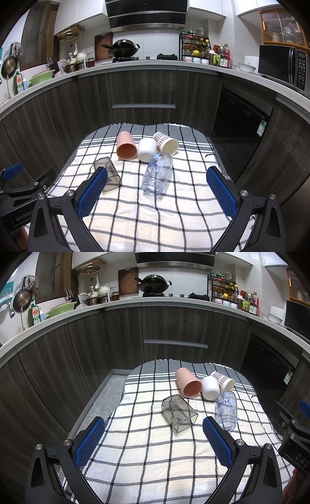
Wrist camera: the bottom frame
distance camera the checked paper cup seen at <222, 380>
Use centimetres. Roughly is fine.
approximately 39 cm

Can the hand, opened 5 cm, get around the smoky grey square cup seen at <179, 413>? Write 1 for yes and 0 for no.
0

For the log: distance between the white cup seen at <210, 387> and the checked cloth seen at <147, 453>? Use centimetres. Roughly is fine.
approximately 28 cm

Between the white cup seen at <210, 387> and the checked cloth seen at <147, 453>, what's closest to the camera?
the checked cloth

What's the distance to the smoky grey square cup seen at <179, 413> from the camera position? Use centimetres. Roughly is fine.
approximately 30 cm

